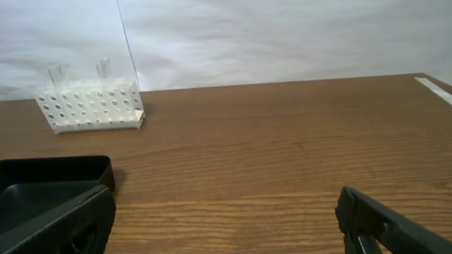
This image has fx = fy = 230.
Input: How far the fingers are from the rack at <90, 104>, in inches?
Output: Close to 17.3 in.
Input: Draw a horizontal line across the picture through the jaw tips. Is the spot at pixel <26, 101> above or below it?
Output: In the picture, the spot at pixel <26, 101> is above the jaw tips.
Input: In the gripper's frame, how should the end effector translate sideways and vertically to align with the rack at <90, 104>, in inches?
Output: Go 10.5 in left and 3.8 in down.
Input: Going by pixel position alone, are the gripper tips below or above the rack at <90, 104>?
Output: In the photo, the gripper tips are below the rack at <90, 104>.
